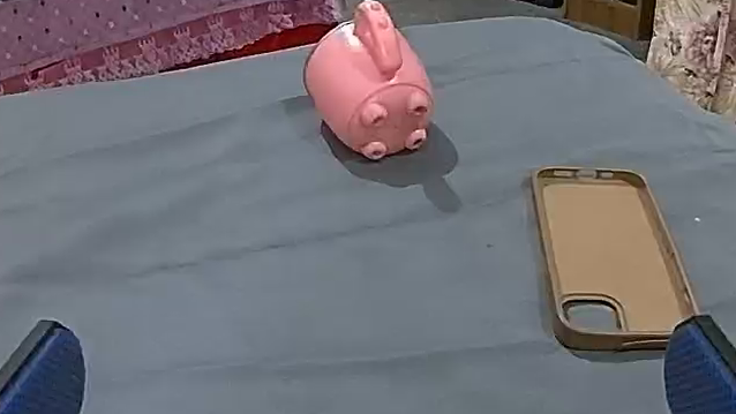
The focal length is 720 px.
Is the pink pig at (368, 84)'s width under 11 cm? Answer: Yes.
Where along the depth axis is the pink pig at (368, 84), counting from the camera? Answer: That's 17.6 in.
